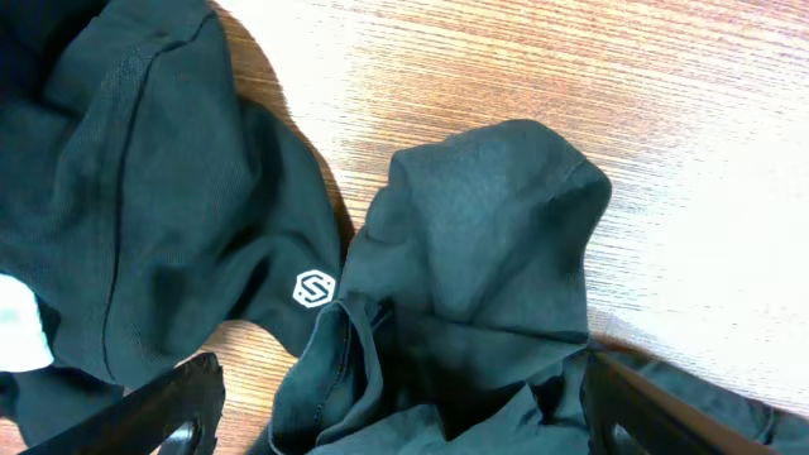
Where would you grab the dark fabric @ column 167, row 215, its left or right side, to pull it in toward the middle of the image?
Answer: right
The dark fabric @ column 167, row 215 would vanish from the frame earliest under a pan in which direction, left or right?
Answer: right
